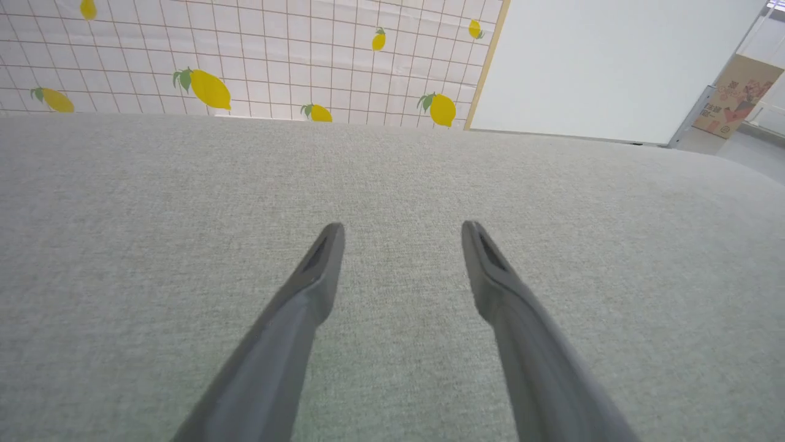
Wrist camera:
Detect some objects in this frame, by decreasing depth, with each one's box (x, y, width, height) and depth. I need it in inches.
- white board: [471, 0, 294, 144]; 41.6 in
- lemon print curtain: [0, 0, 502, 130]; 28.9 in

